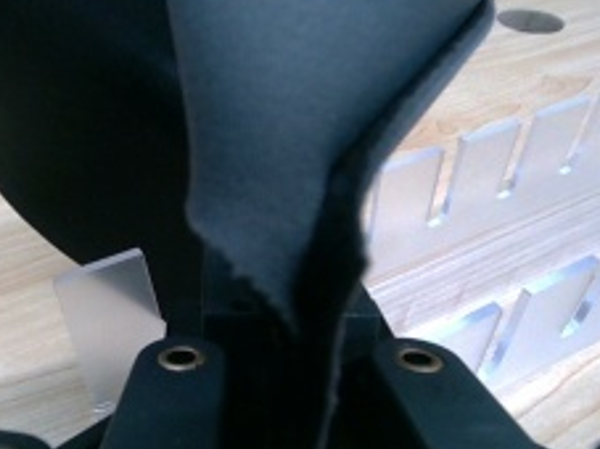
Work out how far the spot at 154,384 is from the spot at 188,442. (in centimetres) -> 1.2 cm
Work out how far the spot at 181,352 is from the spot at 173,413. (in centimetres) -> 1.4 cm
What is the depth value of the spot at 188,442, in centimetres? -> 5.9 cm
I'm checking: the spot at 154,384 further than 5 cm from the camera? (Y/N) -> Y
